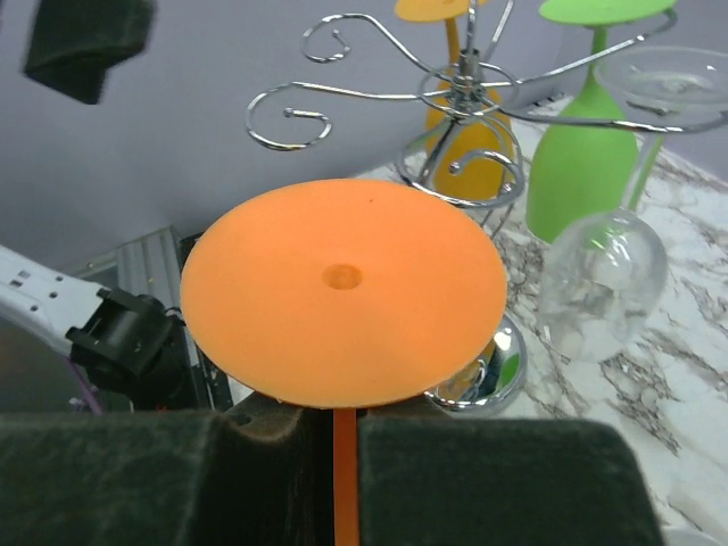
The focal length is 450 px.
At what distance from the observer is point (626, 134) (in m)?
0.312

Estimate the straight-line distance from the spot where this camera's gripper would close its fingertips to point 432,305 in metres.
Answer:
0.060

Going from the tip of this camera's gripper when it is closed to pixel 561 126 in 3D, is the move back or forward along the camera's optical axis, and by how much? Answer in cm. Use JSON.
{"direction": "forward", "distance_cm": 16.8}

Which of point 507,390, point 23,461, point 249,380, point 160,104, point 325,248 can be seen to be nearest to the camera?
point 23,461

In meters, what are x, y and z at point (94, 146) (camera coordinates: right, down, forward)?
(-0.363, -0.174, 0.588)

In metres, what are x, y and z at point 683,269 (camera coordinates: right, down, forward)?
(0.382, -0.009, 0.533)

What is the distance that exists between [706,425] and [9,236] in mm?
875

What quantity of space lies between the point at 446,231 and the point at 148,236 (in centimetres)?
70.9

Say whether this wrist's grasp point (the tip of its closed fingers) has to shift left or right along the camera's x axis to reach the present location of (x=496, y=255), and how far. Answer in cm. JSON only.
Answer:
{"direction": "right", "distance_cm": 3.6}

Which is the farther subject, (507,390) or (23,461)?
(507,390)

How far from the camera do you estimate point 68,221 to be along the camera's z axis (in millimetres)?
643

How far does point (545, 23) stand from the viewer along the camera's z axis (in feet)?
2.457

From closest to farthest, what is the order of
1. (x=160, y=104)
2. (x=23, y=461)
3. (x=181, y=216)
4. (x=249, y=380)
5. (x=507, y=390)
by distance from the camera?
(x=23, y=461)
(x=249, y=380)
(x=507, y=390)
(x=160, y=104)
(x=181, y=216)

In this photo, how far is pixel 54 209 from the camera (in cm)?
62.3

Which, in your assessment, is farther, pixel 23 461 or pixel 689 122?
pixel 689 122

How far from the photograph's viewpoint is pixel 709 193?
0.605m

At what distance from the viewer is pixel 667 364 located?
0.461m

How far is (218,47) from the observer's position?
0.570 m

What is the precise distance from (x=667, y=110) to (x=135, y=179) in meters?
0.653

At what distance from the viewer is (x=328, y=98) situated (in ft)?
2.228

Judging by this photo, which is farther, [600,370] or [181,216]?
[181,216]

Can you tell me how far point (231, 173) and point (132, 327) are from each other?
0.346 meters

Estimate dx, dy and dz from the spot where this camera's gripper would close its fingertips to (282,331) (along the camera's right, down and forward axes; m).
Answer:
(-0.011, -0.008, -0.060)

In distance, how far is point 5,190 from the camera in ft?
1.901

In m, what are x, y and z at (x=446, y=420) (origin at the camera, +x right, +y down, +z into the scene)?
(0.006, 0.011, 0.033)

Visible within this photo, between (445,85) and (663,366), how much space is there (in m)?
0.384

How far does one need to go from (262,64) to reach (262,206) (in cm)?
57.0
